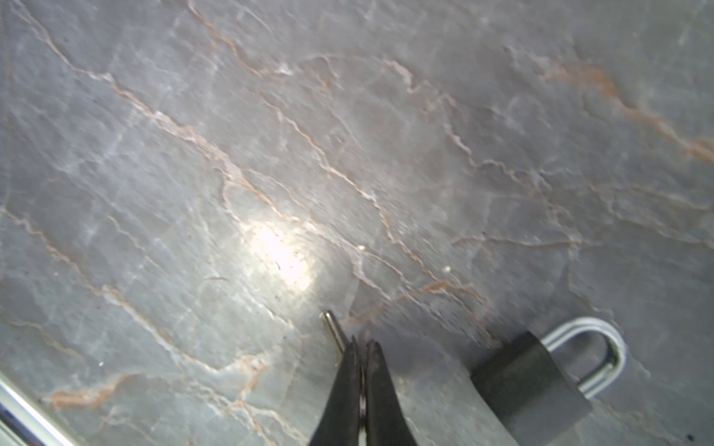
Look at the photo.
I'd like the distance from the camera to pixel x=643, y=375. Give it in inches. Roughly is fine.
4 inches.
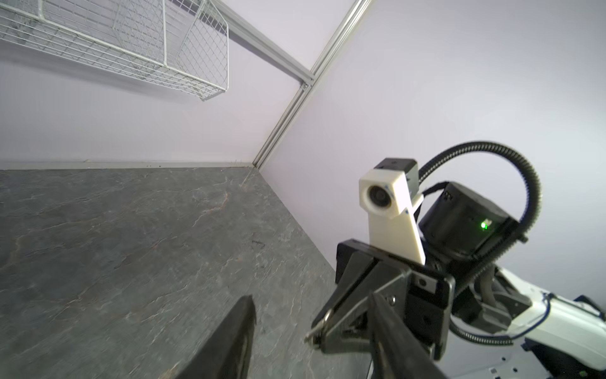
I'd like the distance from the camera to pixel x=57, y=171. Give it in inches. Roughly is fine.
16 inches.
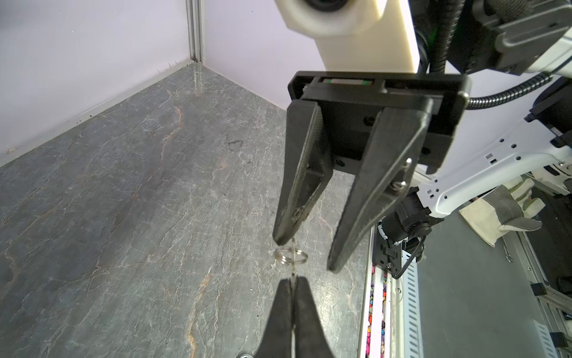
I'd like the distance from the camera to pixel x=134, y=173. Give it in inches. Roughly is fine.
16 inches.
